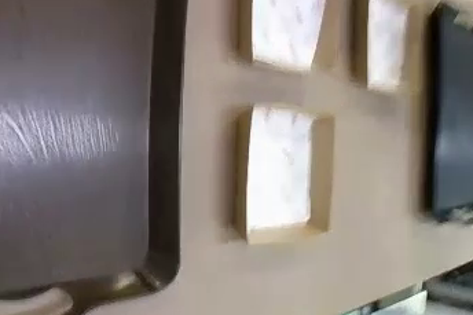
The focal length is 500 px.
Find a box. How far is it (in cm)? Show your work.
Location: (283, 142)
Opposite edges: (285, 106), (285, 241)
Size in the image = 241 - 106 = 135 px
Actual size ≈ 15.3 cm
Depth = focal length × actual size / size in the image = 500 × 15.3 / 135 = 56.7 cm
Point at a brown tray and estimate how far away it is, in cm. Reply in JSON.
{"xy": [21, 11], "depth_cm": 32.4}
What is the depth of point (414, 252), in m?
0.829
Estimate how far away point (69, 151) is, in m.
0.378
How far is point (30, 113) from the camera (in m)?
0.348
